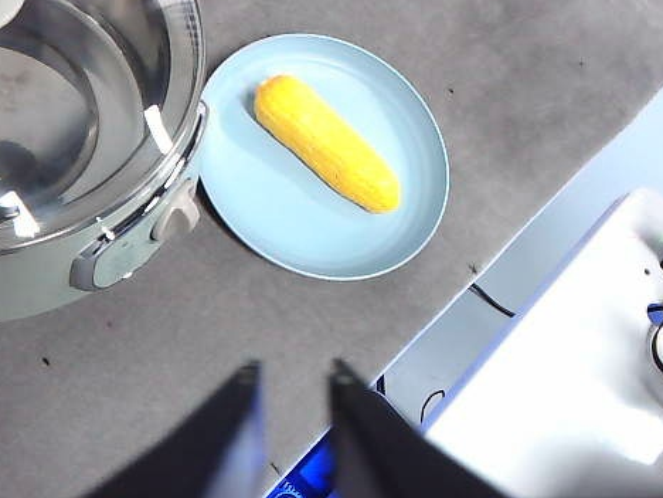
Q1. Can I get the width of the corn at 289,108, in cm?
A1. 4.1 centimeters

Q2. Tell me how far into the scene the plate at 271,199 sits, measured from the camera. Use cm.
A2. 47.0 centimeters

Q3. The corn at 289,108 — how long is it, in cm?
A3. 13.3 centimeters

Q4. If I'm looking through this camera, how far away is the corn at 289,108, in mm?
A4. 457 millimeters

